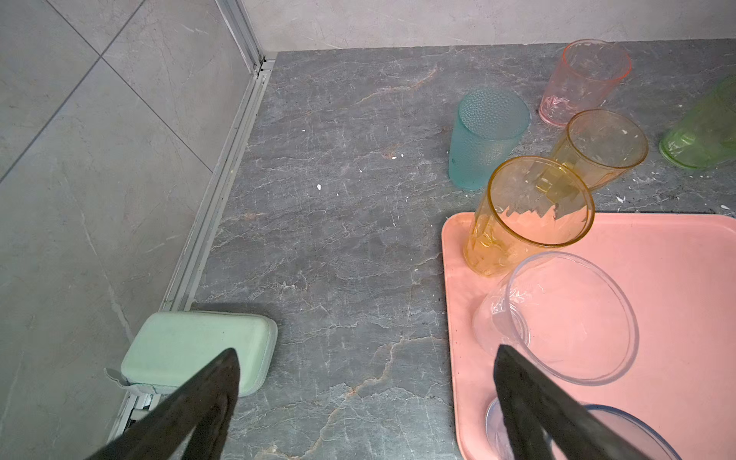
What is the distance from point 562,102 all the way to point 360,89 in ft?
1.094

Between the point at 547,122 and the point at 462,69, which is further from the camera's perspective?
the point at 462,69

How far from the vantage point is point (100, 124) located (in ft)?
1.007

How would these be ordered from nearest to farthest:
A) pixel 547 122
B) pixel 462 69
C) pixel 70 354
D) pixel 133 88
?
pixel 70 354
pixel 133 88
pixel 547 122
pixel 462 69

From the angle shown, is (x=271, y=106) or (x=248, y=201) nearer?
(x=248, y=201)

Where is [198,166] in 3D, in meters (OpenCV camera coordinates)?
(-0.306, -0.089, 0.463)

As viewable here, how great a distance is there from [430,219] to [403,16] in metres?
0.402

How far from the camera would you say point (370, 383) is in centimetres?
29.4

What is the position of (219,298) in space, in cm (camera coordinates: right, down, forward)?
(-20.3, 10.1, 35.0)

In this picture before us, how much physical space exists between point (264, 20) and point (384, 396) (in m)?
0.672

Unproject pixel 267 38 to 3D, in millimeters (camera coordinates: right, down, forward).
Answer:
(-224, -374, 570)

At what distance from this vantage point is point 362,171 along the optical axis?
1.363 feet

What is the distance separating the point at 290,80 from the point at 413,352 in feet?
1.679

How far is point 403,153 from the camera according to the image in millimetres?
424

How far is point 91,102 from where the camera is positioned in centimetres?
29.7

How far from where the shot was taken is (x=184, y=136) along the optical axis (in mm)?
432

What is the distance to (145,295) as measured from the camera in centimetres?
37.7

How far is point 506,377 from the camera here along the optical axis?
0.083 metres

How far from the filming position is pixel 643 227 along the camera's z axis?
33.7cm

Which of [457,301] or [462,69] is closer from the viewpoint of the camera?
[457,301]

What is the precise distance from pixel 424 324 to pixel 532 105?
1.307 feet

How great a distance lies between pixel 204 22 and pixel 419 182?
1.551 feet

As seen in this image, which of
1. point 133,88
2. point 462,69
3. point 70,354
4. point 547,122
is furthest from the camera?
point 462,69
